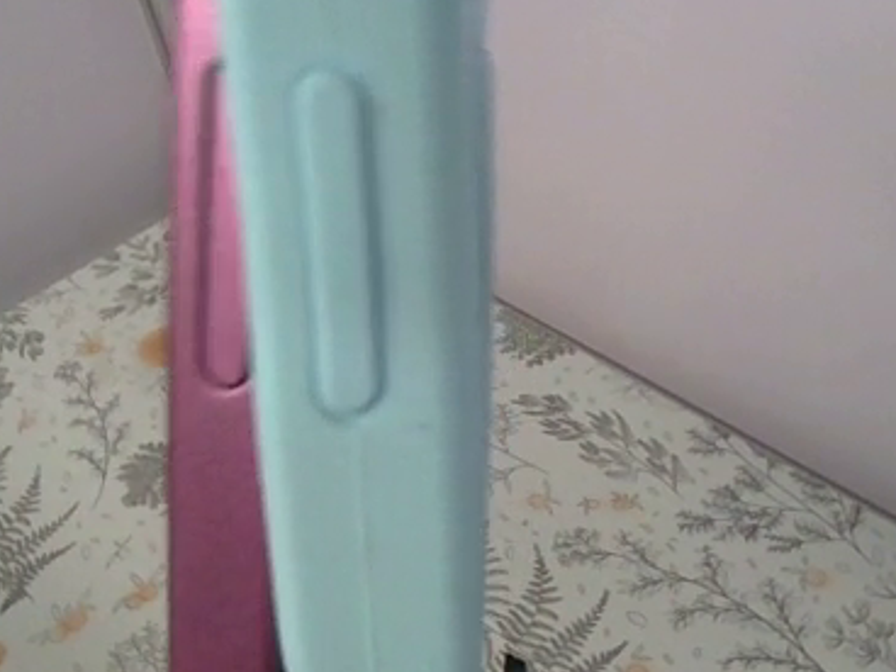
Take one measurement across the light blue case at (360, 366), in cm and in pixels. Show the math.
Real span: about 1.2 cm
Edge pixels: (256, 367), (490, 366)
Span in pixels = sqrt((490 - 256)^2 + (367 - 366)^2) = 234 px
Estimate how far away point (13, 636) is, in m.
0.504
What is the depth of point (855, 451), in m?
0.489
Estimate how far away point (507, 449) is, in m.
0.548
